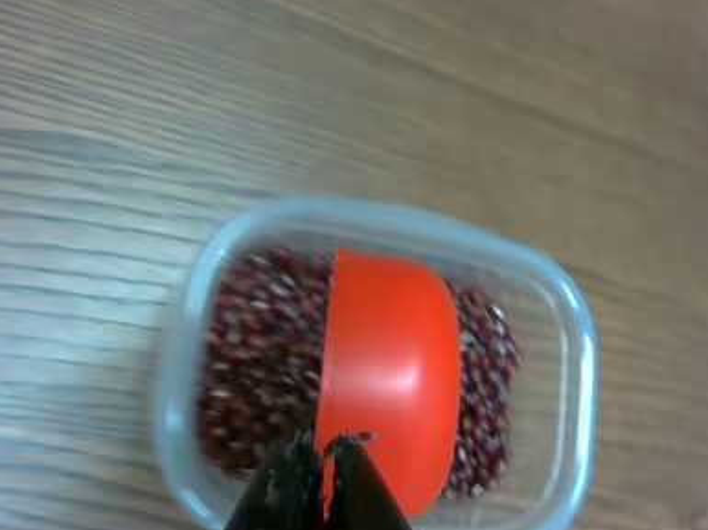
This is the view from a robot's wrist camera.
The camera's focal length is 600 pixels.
Are my fingertips within 6 cm of the bowl at pixel (495, 529)? nope
